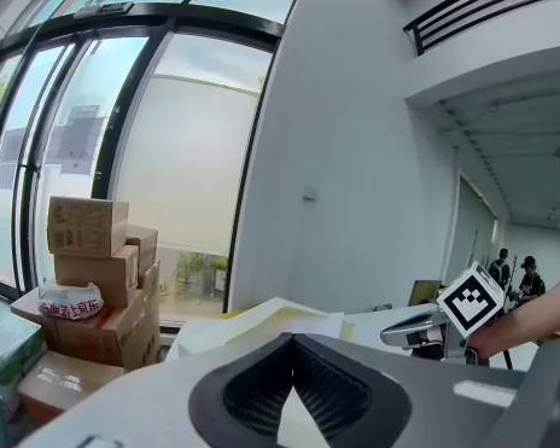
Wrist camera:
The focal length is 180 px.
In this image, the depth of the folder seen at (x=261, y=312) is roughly 398 mm.
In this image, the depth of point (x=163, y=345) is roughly 1034 mm.
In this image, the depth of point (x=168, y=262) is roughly 1150 mm.
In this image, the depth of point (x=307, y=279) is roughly 1105 mm.
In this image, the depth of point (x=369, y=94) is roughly 1201 mm.
